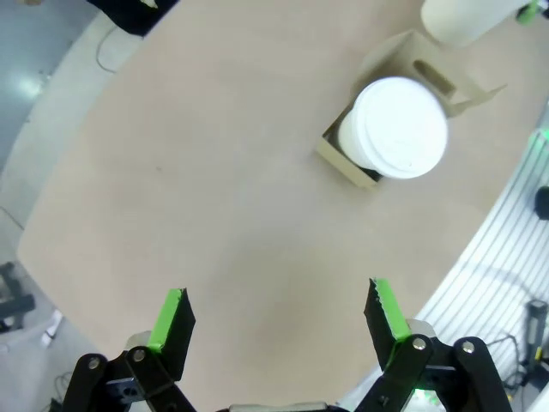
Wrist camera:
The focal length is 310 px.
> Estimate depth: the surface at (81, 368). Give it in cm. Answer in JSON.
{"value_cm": 8.0}
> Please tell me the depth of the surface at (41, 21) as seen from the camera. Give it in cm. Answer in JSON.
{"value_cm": 134.1}
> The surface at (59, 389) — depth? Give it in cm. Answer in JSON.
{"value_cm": 147.1}
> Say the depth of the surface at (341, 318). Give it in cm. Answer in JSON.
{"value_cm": 43.0}
